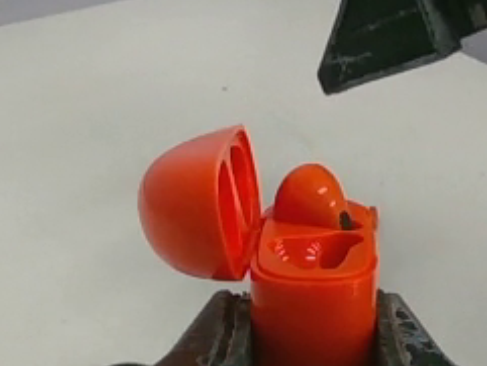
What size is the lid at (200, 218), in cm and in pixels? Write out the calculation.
True size ~ 2.4 cm
Endpoints: (200, 136), (200, 276)
Size in pixels = 276 - 136 = 140 px
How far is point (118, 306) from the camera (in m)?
0.43
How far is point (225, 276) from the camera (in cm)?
12.5
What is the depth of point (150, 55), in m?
0.69
